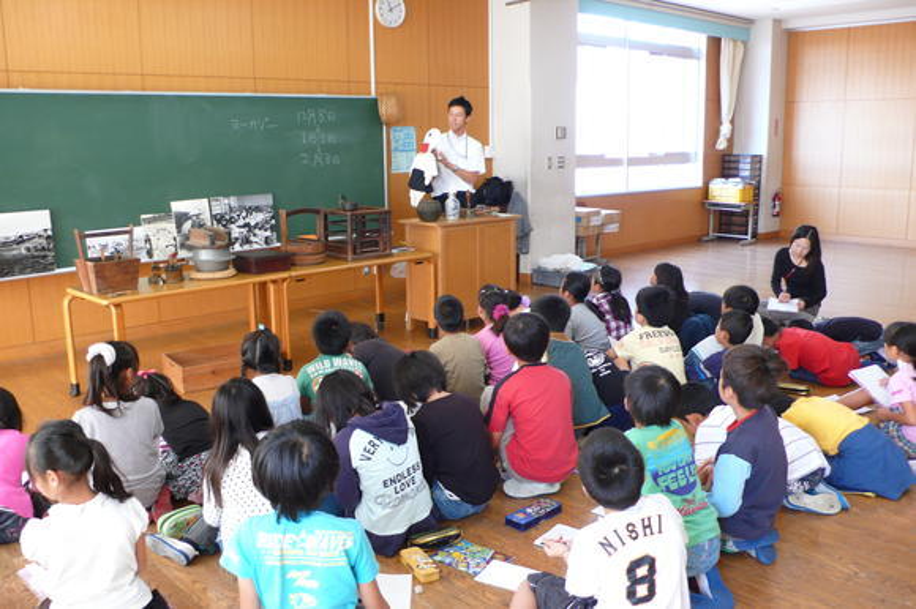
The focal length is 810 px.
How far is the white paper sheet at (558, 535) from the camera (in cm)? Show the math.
Edge pixels: (535, 538), (576, 534)
Actual span ~ 15.5 cm
Apparent span = sqrt((576 - 535)**2 + (538 - 534)**2) = 41 px
Distance = focal length * actual span / apparent span = 810 * 15.5 / 41 = 306.2 cm
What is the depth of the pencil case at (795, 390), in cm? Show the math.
Edge pixels: (777, 386), (811, 392)
Actual span ~ 19.4 cm
Apparent span = sqrt((811 - 777)**2 + (392 - 386)**2) = 35 px
Distance = focal length * actual span / apparent span = 810 * 19.4 / 35 = 449.0 cm
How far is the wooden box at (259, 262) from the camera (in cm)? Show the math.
Edge pixels: (233, 264), (292, 258)
Actual span ~ 38.0 cm
Apparent span = sqrt((292 - 233)**2 + (264 - 258)**2) = 59 px
Distance = focal length * actual span / apparent span = 810 * 38.0 / 59 = 521.7 cm
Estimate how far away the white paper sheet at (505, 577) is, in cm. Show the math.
Edge pixels: (474, 579), (537, 572)
Actual span ~ 21.7 cm
Apparent span = sqrt((537 - 474)**2 + (579 - 572)**2) = 63 px
Distance = focal length * actual span / apparent span = 810 * 21.7 / 63 = 279.0 cm
